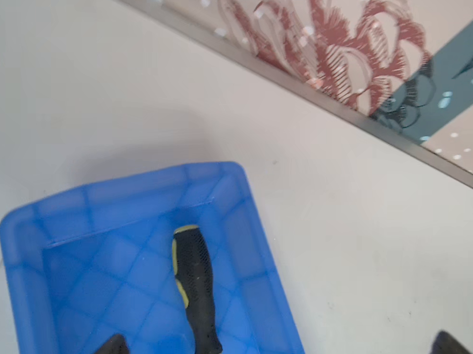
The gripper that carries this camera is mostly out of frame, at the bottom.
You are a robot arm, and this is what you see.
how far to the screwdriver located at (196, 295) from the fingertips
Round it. About 13cm from the screwdriver located at (196, 295).
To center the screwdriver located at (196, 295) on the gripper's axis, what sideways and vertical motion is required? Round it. It's 5cm left and 8cm down in the gripper's frame.
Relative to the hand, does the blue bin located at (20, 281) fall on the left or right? Pretty sure it's left.
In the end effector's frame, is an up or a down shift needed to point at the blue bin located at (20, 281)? For pointing at the blue bin located at (20, 281), the required vertical shift in the gripper frame is down.
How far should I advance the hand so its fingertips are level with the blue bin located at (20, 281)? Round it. Estimated 5cm.
